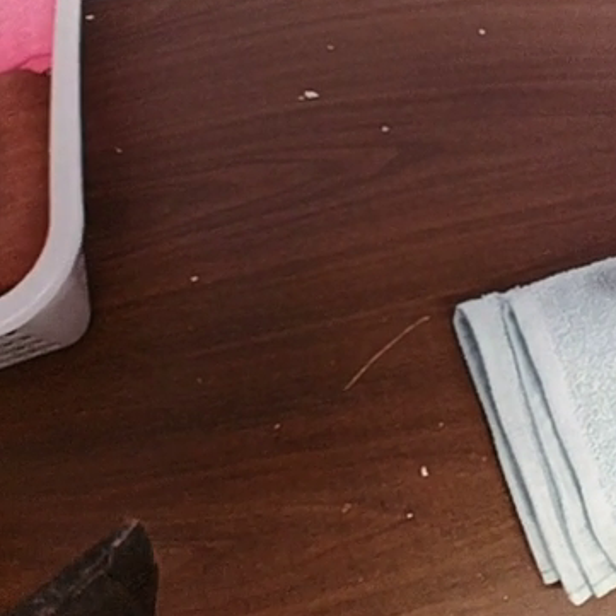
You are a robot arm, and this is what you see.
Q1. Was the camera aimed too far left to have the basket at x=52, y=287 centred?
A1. no

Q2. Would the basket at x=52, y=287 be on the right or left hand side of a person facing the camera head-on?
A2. right

